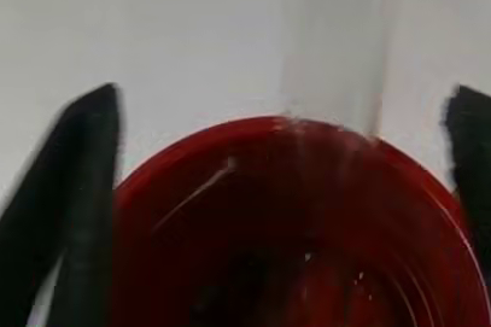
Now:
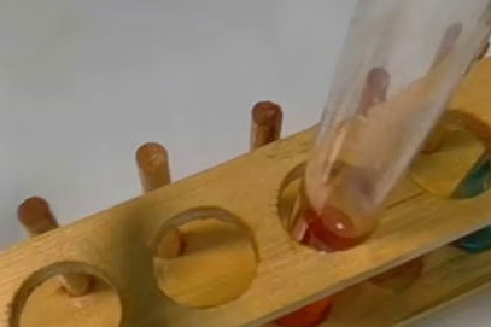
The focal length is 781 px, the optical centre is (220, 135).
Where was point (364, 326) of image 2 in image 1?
out of view
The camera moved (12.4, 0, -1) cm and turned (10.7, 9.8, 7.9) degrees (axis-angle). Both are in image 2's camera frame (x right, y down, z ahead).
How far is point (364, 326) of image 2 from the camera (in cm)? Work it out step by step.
In image 1: out of view, so can't triangulate
Depth ≈ 23.4 cm
